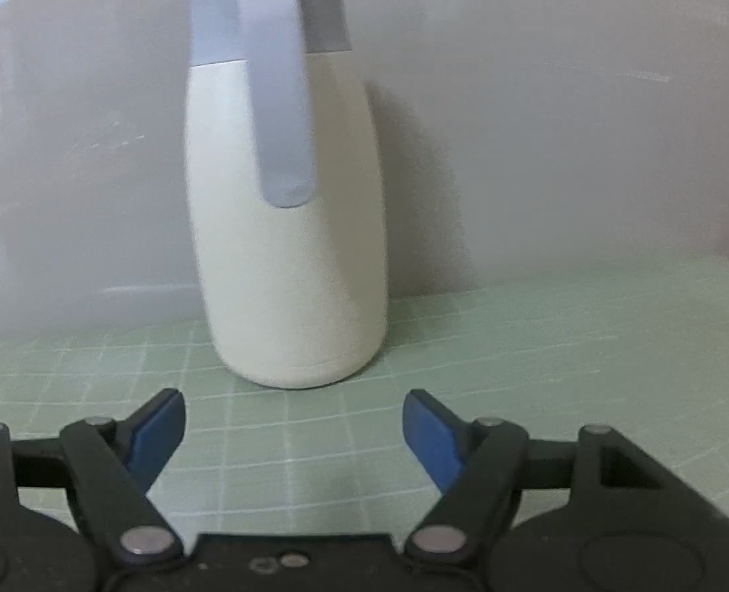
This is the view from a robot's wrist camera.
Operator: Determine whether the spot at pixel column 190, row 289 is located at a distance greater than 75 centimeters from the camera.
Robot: No.
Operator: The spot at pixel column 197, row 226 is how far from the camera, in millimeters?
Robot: 294
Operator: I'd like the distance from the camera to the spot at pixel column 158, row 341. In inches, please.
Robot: 14.9
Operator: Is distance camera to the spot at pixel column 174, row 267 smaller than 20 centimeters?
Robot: No.
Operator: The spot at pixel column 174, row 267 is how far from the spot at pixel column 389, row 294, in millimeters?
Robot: 191
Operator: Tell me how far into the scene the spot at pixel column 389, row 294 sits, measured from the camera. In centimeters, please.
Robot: 44.5
